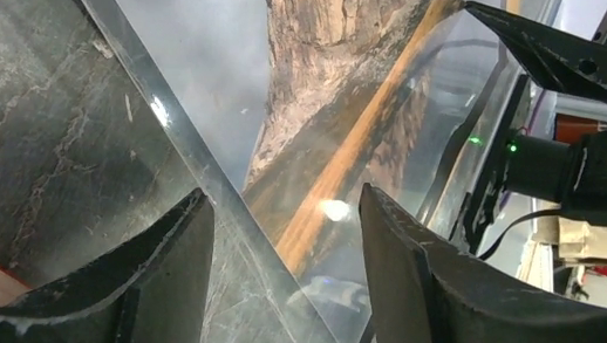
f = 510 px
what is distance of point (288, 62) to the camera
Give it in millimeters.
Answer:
172 millimeters
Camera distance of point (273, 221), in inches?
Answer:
7.7 inches
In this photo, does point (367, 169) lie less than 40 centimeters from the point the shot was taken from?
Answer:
yep
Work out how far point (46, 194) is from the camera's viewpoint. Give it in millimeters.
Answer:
119 millimeters
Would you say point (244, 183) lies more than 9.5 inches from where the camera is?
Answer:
nope
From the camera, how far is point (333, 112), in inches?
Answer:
8.2 inches
